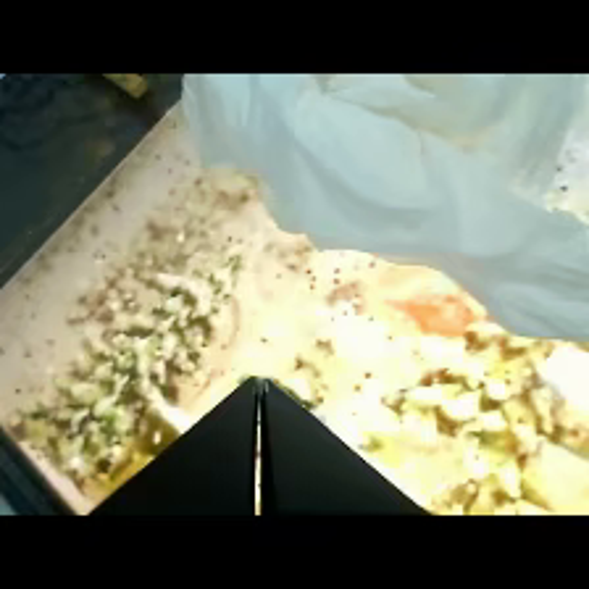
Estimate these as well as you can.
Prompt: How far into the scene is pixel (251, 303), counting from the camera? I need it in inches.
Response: In this image, the depth of pixel (251, 303) is roughly 21.3in.

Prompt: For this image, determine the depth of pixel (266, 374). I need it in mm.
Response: In camera coordinates, pixel (266, 374) has a depth of 509mm.

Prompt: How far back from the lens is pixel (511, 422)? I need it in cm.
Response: The distance from the camera to pixel (511, 422) is 43.8cm.

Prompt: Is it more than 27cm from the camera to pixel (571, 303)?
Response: yes

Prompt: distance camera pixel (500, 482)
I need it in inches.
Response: From the lens, pixel (500, 482) is about 16.7in away.

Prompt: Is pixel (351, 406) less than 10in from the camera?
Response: no

